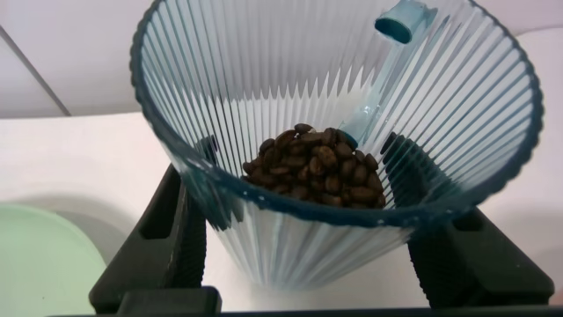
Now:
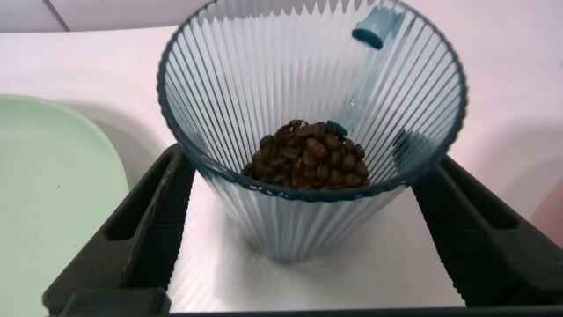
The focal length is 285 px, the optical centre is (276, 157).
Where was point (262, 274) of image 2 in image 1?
out of view
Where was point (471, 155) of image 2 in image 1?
hidden
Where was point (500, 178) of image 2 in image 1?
hidden
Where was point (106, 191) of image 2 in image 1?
hidden
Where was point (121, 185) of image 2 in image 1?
hidden
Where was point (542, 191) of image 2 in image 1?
hidden
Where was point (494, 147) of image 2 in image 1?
hidden
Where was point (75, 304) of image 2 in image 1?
on the gripper
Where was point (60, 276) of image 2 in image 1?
on the gripper
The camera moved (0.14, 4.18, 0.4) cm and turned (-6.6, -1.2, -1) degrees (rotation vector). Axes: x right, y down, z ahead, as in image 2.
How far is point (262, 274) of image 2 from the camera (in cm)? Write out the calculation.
In image 1: out of view, so can't triangulate
Depth ≈ 15.2 cm
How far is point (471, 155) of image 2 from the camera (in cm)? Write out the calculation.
In image 1: hidden, so can't triangulate
Depth ≈ 18.7 cm
